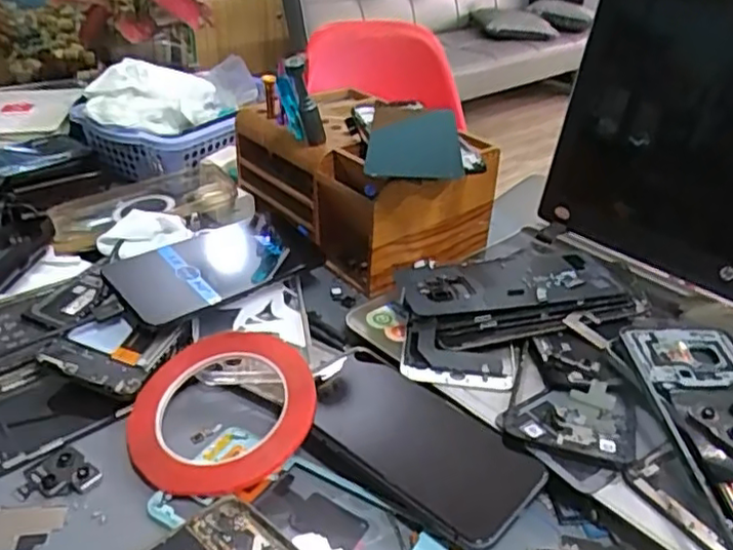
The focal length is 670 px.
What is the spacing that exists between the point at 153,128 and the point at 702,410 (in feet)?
1.804

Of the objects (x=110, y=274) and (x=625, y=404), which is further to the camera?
(x=110, y=274)

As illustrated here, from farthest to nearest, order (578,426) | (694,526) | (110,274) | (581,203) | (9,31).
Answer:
(9,31) → (581,203) → (110,274) → (578,426) → (694,526)

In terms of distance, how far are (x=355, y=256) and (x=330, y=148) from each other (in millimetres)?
91

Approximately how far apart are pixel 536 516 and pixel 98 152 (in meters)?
0.587

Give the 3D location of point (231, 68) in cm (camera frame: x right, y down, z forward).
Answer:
(-15.0, -22.9, 74.3)

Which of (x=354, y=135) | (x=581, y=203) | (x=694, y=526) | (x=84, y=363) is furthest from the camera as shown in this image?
(x=581, y=203)

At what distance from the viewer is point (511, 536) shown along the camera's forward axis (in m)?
0.353

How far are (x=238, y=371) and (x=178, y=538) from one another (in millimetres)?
140

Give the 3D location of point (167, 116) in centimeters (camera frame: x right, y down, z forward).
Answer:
(-20.0, -15.9, 67.3)

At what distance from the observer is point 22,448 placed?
40.0 centimetres

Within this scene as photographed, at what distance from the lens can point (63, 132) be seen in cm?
76.8

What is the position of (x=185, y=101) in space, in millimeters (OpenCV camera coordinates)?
(-181, -173, 669)

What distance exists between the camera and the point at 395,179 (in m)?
0.489

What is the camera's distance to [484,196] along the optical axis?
22.12 inches

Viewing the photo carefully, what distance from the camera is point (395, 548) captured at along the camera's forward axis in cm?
34.8

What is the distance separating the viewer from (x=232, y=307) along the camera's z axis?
0.493 meters

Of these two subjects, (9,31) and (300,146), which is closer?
(300,146)

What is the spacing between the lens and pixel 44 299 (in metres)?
0.505

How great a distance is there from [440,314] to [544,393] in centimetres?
8.4

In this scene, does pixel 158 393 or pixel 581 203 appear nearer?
pixel 158 393

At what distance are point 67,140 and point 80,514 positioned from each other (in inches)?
20.43

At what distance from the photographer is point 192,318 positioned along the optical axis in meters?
0.466
